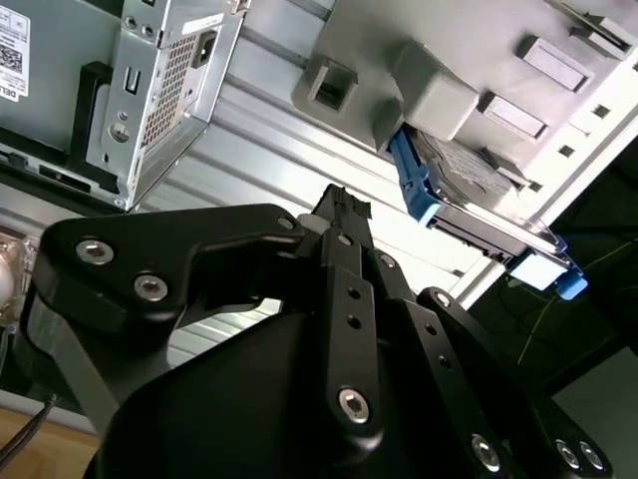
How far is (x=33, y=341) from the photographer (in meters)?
0.078

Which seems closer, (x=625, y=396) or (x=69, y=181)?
(x=69, y=181)

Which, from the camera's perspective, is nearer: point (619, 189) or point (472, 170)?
point (472, 170)

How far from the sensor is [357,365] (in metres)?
0.072

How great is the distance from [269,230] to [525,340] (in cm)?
175.9

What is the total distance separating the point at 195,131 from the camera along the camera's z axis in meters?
0.324

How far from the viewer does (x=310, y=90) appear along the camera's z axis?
29.7 centimetres

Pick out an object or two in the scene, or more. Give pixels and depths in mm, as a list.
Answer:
- disk (469, 184): 249 mm

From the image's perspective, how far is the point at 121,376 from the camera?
0.065 meters

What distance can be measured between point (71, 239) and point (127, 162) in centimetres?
13.6

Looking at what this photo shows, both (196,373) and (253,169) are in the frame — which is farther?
(253,169)

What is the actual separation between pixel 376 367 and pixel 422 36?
0.299 m

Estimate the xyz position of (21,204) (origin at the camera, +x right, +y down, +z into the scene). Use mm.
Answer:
(-315, -36, 415)

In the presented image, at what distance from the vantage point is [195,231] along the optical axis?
0.300ft

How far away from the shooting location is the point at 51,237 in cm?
7.1

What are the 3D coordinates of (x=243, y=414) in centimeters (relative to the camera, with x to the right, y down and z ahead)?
(-1.2, 2.8, 6.2)

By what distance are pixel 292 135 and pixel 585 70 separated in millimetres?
239

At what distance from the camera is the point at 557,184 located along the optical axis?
372 mm
